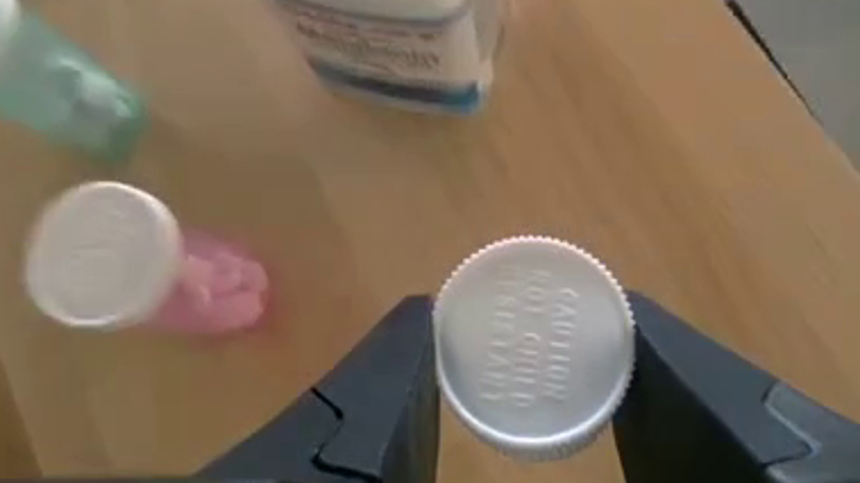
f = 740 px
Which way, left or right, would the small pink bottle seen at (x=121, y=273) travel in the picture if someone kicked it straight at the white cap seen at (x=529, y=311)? right
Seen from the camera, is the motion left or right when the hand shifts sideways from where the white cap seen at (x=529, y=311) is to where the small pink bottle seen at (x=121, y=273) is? left
